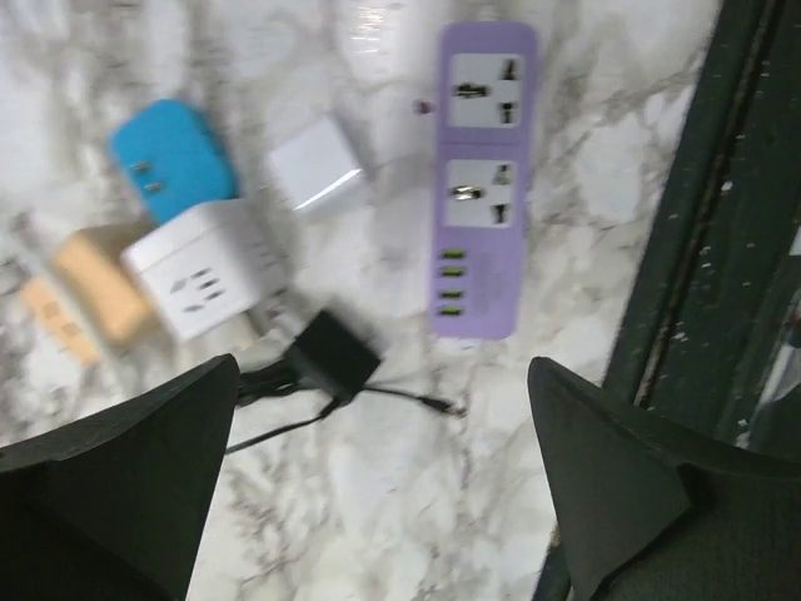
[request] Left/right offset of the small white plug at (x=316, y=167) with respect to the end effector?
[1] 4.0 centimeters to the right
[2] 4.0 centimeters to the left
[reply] 2
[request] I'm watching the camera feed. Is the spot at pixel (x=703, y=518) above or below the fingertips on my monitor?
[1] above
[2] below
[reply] 2
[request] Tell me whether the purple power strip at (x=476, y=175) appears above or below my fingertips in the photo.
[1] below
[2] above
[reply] 2
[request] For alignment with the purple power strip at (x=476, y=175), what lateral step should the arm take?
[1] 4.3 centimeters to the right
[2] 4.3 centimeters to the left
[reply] 1
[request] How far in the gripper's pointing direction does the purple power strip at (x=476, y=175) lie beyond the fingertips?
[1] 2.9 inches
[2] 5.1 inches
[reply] 2
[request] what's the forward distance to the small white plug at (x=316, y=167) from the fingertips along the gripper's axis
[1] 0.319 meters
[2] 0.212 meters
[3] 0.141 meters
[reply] 3
